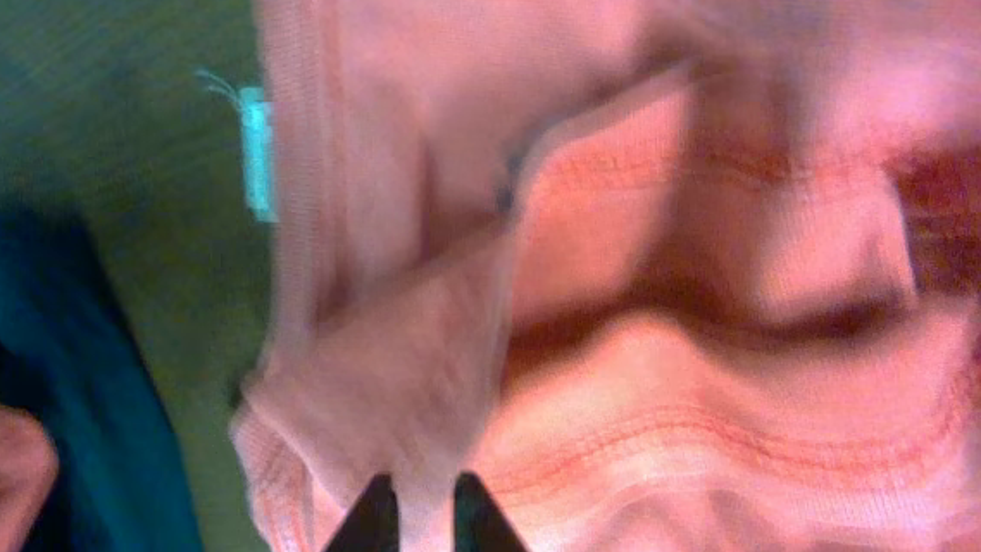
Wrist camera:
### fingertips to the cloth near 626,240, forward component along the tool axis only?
The cloth near 626,240 is 5 cm ahead.

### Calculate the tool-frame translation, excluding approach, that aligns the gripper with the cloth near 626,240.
Move the gripper 4 cm right and 3 cm up.

